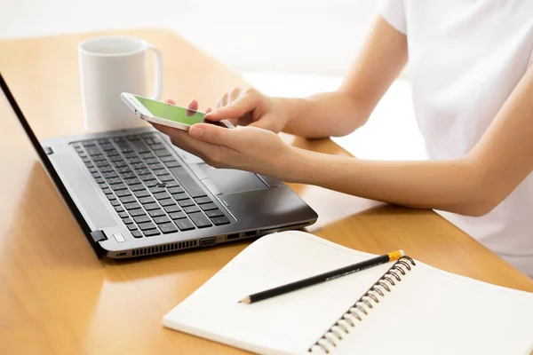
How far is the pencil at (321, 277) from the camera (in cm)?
118.4
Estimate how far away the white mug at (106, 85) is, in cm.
149.4
